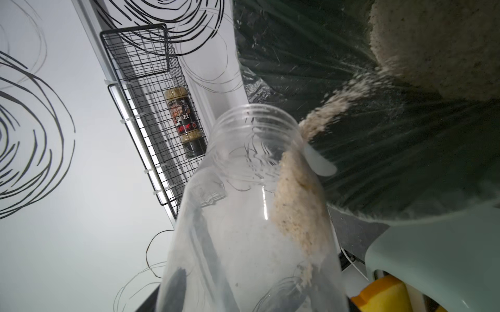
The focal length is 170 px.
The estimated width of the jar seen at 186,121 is 3.4cm.
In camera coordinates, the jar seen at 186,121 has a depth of 26.9cm.
